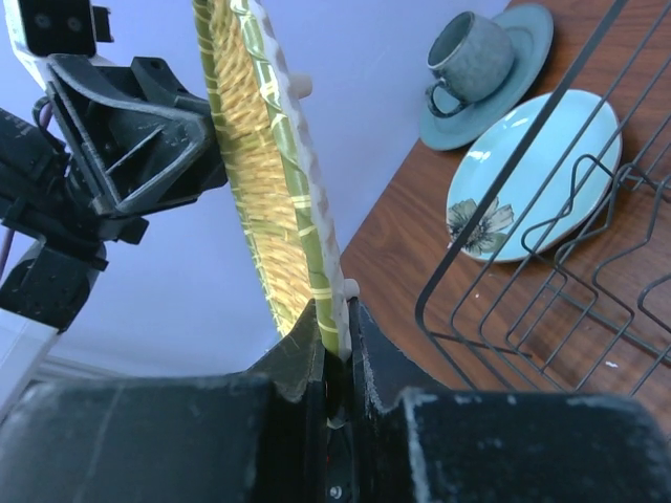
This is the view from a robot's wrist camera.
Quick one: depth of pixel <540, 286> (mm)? 376
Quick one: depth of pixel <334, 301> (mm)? 111
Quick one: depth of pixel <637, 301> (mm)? 307
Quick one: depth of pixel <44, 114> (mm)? 284
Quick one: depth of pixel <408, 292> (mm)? 539
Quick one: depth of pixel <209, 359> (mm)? 801
